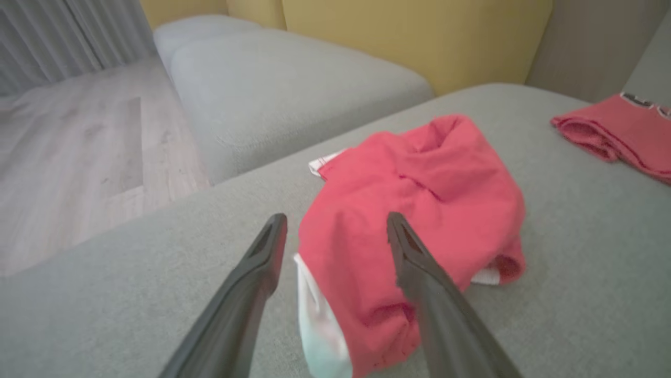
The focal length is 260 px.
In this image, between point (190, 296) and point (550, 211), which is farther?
point (550, 211)

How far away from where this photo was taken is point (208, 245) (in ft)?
0.789

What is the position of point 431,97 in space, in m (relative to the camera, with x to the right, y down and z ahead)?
(0.246, -0.265, 0.652)

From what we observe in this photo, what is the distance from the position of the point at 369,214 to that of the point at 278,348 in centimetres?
10.8

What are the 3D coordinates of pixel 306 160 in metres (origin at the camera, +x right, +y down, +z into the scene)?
(-0.040, -0.055, 0.348)

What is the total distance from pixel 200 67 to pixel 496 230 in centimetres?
96.5

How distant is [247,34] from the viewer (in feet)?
3.558

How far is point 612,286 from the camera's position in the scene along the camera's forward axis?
7.29 inches

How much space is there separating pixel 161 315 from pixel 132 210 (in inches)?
35.40

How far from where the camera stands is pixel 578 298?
0.179 meters

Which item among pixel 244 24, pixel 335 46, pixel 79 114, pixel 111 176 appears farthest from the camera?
pixel 79 114

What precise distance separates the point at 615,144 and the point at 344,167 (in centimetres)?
33.0

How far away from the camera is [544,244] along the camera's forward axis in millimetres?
211

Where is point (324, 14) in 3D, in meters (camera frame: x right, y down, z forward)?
(-0.043, -0.739, 1.001)

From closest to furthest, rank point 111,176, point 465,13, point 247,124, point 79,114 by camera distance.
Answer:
1. point 247,124
2. point 465,13
3. point 111,176
4. point 79,114

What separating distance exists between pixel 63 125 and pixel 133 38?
5.430 ft

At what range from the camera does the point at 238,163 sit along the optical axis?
48.3 centimetres

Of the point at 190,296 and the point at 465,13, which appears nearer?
the point at 190,296

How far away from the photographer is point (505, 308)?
176 mm

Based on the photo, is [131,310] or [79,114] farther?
[79,114]

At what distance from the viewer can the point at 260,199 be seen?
0.287 meters

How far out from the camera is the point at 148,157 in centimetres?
113.5

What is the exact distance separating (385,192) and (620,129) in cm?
35.0
